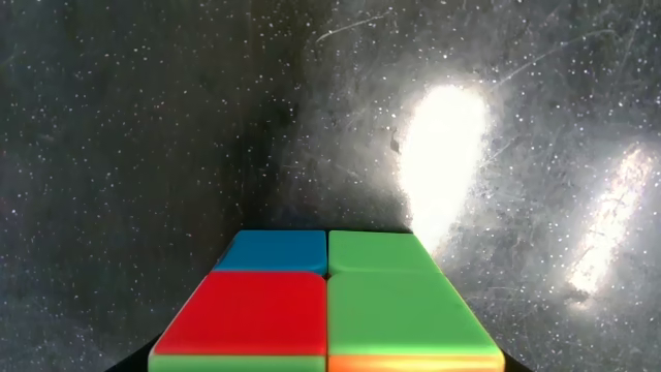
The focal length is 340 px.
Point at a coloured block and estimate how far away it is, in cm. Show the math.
Location: (264, 251)
Opposite edges: (229, 248), (325, 253)
Apparent size = √((325 − 229)² + (253 − 248)²) = 96 px
Actual size ≈ 2.3 cm
Depth = focal length × actual size ÷ apparent size = 340 × 2.3 ÷ 96 = 8.1 cm
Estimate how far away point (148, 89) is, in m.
0.085
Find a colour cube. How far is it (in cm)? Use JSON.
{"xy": [266, 319], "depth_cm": 5.7}
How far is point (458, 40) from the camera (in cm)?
8.5
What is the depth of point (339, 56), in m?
0.085
